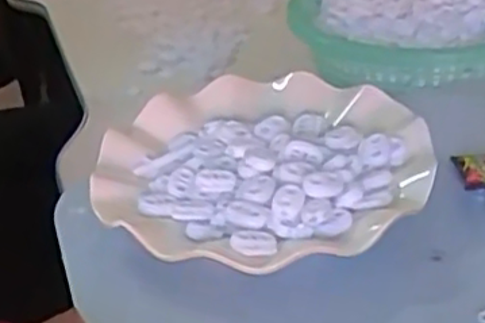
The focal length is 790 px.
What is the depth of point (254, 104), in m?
0.42
